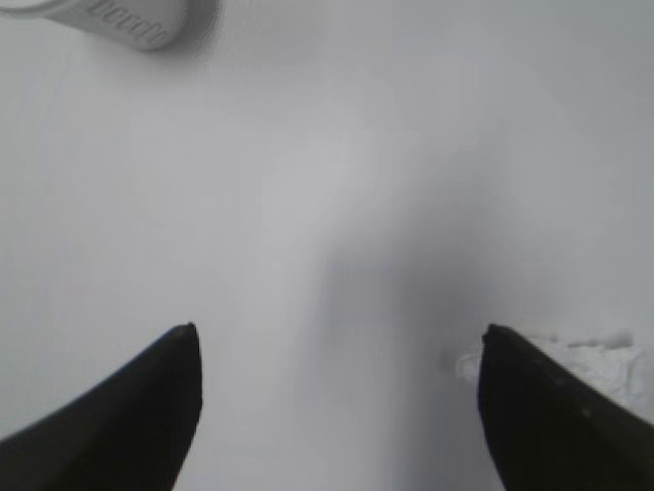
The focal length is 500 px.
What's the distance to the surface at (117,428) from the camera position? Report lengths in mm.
79 millimeters

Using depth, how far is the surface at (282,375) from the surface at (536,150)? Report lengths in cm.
21.0 centimeters

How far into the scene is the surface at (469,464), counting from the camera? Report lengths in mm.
313 millimeters

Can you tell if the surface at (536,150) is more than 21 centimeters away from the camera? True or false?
true

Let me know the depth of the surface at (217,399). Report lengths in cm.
33.1 centimeters

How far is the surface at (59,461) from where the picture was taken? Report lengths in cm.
6.7 centimeters

